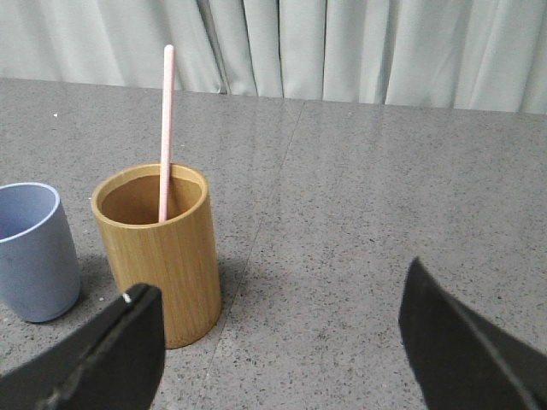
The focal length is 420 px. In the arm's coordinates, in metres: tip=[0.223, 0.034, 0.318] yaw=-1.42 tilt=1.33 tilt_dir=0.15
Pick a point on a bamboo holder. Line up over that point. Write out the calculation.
Bamboo holder: pixel (169, 255)
Going straight down, the gripper lands: below the image
Offset right in the image ≈ -0.078 m
Offset up in the image ≈ 0.139 m
Image right, in the arm's axes = (cos(yaw), sin(yaw)) = (cos(-1.42), sin(-1.42)) = (0.150, -0.989)
Image up, in the arm's axes = (-sin(yaw), cos(yaw)) = (0.989, 0.150)
Move = offset right × image right + offset up × image up = -0.078 × (0.150, -0.989) + 0.139 × (0.989, 0.150) = (0.126, 0.098) m
Goal = tip + move = (0.223, 0.034) + (0.126, 0.098) = (0.349, 0.132) m
Distance to move = √(0.126² + 0.098²) = 0.160 m
Already lined up (within 0.02 m)? 0.160 ≥ 0.02, so no
